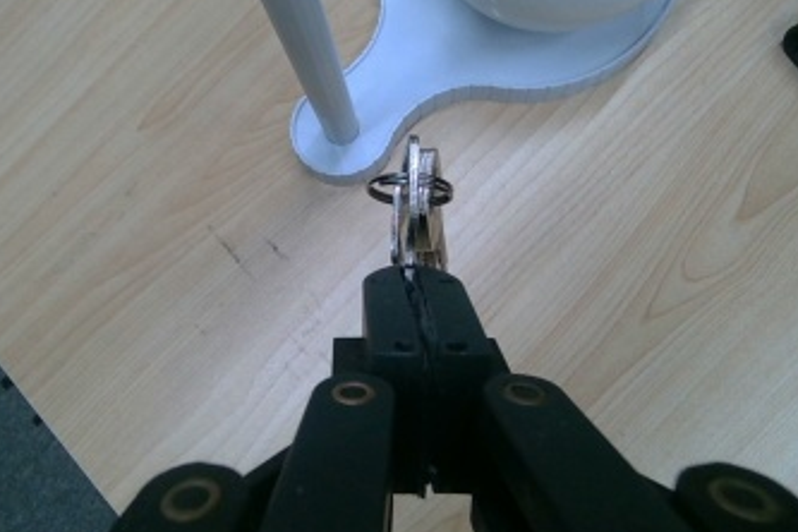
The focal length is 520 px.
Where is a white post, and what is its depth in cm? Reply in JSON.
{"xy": [322, 77], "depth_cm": 22.5}
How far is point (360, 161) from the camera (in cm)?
28.7
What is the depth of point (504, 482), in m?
0.07
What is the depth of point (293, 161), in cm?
30.4
